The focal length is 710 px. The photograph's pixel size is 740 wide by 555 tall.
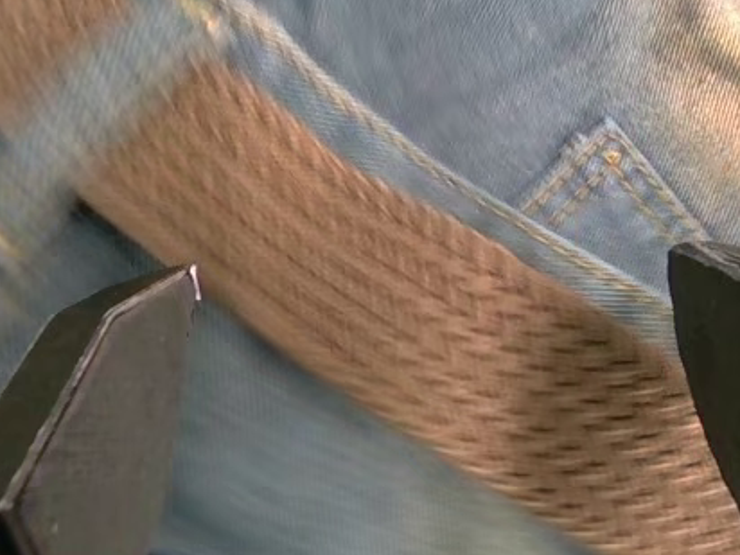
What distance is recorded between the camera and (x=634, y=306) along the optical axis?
10.8cm

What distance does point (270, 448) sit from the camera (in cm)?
11.3

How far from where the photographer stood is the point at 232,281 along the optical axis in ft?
0.354

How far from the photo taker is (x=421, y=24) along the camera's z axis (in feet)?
0.400

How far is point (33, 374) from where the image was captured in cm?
7.1

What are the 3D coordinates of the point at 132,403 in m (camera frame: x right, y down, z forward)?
(-0.027, 0.014, 0.081)

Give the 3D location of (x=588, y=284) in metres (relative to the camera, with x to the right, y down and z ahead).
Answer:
(0.034, 0.001, 0.108)

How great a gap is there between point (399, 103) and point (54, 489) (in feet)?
0.242

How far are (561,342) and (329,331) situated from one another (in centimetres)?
3.6

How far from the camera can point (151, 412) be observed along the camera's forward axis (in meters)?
0.087

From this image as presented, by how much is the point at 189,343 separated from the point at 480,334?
44mm

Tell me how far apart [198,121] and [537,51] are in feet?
0.202

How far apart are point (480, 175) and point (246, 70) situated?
0.039 metres

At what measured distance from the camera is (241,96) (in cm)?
10.4

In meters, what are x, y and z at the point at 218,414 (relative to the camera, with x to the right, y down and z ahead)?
(-0.023, 0.021, 0.109)

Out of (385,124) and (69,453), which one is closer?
(69,453)

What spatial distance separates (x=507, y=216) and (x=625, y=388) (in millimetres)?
33

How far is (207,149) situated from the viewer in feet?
0.349

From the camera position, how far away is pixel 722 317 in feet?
0.276

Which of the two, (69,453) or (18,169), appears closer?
(69,453)
